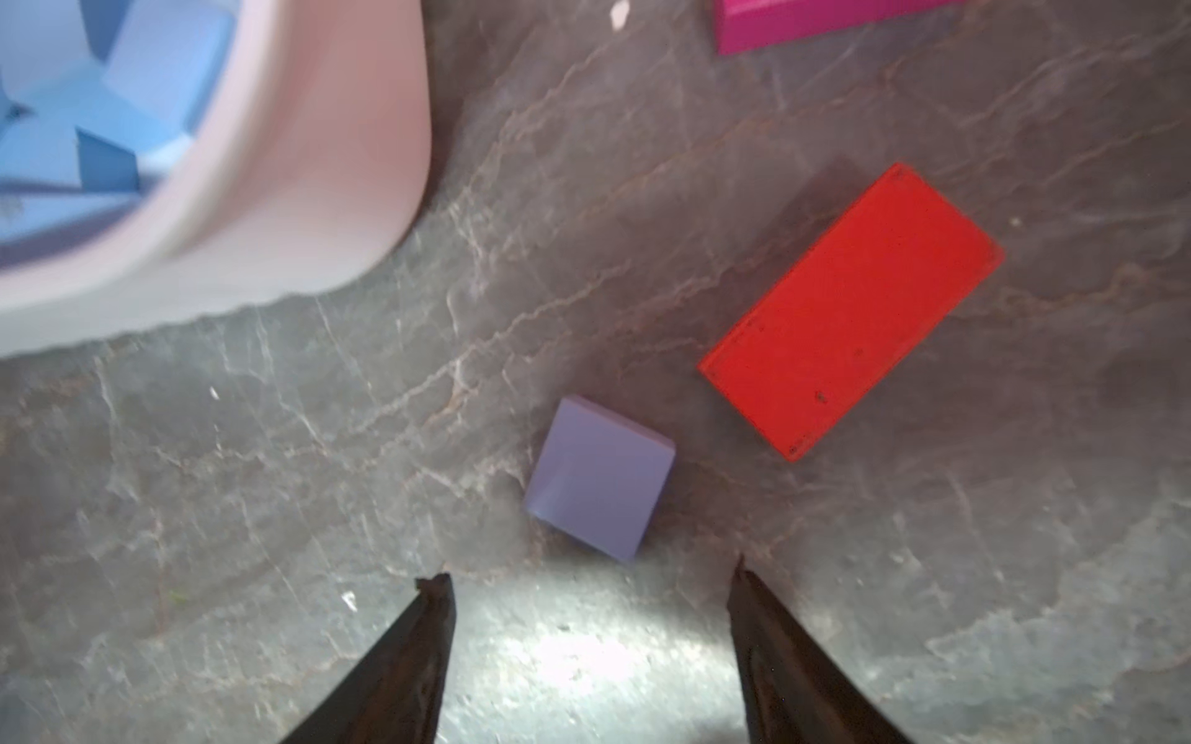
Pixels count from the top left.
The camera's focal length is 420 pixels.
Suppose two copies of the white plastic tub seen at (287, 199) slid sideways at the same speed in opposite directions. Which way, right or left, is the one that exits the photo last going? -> right
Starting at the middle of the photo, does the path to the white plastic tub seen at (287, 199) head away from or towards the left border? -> towards
